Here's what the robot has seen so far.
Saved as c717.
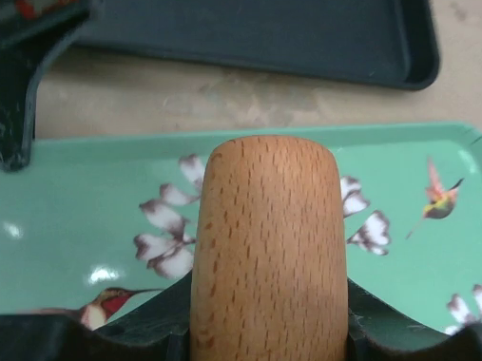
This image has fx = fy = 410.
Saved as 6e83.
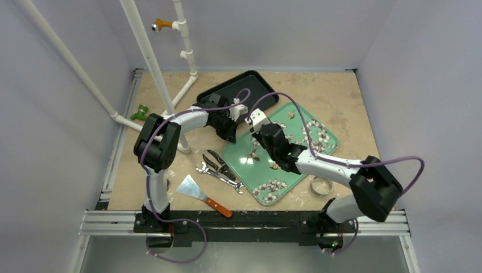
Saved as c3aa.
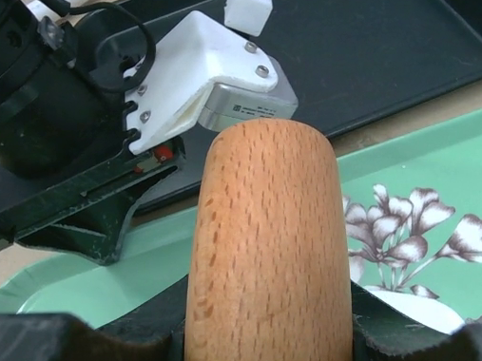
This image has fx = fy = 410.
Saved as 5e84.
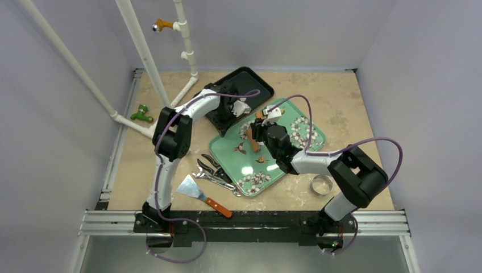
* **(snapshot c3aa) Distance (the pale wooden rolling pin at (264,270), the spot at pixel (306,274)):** 0.8 cm
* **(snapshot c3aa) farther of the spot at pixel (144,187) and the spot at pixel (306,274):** The spot at pixel (144,187)
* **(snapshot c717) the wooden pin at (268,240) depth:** 8.5 cm
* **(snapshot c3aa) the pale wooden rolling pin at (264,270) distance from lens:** 7.3 cm
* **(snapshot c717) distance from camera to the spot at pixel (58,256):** 22.8 cm
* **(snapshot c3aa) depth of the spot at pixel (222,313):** 7.1 cm
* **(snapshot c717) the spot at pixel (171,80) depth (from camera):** 27.9 cm
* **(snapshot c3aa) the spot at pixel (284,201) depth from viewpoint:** 8.0 cm
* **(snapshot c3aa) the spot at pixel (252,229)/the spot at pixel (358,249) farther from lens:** The spot at pixel (358,249)
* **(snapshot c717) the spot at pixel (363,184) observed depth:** 30.1 cm
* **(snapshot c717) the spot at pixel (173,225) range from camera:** 25.1 cm
